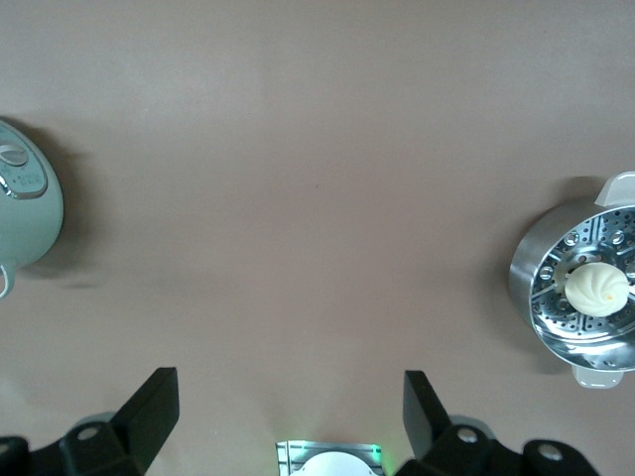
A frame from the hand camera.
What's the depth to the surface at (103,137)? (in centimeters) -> 58.6 cm, roughly.
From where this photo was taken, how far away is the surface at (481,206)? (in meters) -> I'd estimate 0.560 m.
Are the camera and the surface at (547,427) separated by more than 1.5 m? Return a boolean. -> False
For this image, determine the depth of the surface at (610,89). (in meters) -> Around 0.499 m.
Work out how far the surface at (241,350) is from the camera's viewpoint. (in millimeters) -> That's 672 mm.
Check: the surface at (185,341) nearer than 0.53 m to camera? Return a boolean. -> False
